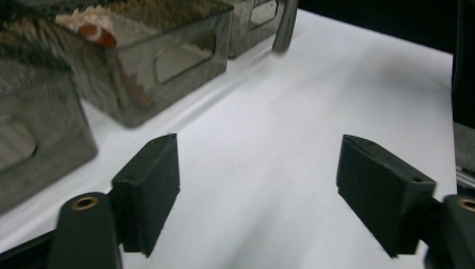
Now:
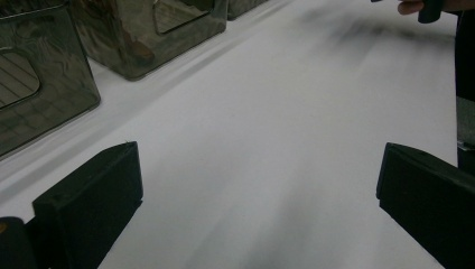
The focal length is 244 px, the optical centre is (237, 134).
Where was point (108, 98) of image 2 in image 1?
[106, 147]
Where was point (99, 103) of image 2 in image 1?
[95, 155]
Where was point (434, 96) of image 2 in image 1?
[432, 144]
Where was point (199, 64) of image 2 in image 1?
[199, 109]
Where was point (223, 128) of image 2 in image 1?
[221, 182]
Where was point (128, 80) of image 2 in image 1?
[126, 128]
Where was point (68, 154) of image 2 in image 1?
hidden
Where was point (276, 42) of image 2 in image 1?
[275, 83]
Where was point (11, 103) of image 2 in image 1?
[6, 167]
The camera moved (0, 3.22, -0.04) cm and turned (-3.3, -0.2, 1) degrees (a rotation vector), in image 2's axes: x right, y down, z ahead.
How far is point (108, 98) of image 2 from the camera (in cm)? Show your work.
Same point in image 1: (106, 147)
Lens distortion: small
Corrected for the turn = (106, 147) rotated by (3.3, 0.2, -1) degrees = (107, 135)
Parallax in y = 135 - 98 = 37 px
Pixels from centre = 135 - 134 = 1 px
Depth = (focal length * move down - pixels from centre * move ahead) / parallax = (244 * 3.22 - 1 * (-0.04)) / 37 = (785.68 - (-0.04)) / 37 = 785.72 / 37 = 21.2 cm
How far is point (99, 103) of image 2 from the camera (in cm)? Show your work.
Same point in image 1: (95, 155)
Lens distortion: small
Corrected for the turn = (95, 155) rotated by (3.3, 0.2, -1) degrees = (97, 143)
Parallax in y = 143 - 103 = 40 px
Pixels from centre = 143 - 134 = 9 px
Depth = (focal length * move down - pixels from centre * move ahead) / parallax = (244 * 3.22 - 9 * (-0.04)) / 40 = (785.68 - (-0.36)) / 40 = 786.04 / 40 = 19.7 cm
